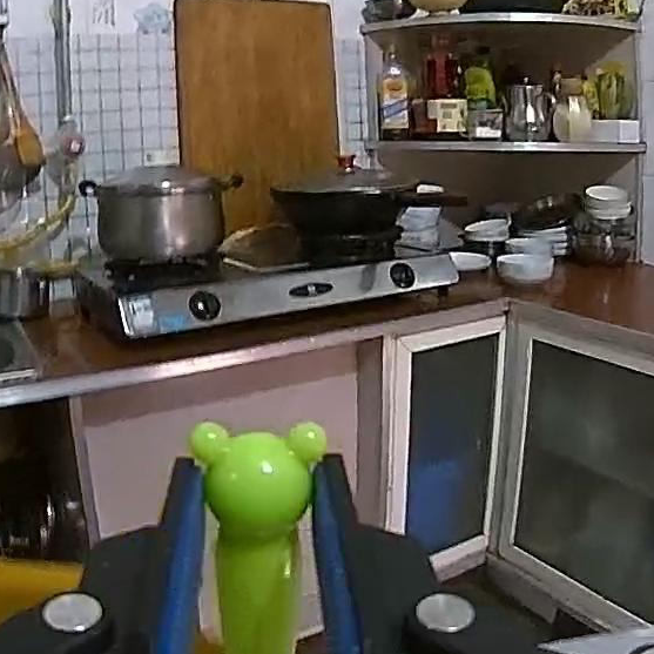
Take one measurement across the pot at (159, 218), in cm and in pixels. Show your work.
True size ≈ 17.3 cm
Edge pixels: (158, 166), (167, 260)
Size in pixels = √((167 - 158)² + (260 - 166)²) = 94 px
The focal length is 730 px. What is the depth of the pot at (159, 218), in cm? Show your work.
Depth = focal length · true size / size in pixels = 730 · 17.3 / 94 = 134.4 cm
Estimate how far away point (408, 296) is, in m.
1.447
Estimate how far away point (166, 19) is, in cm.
162.6
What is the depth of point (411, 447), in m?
1.417
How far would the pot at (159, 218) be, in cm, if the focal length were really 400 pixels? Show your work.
Depth = focal length · true size / size in pixels = 400 · 17.3 / 94 = 73.6 cm
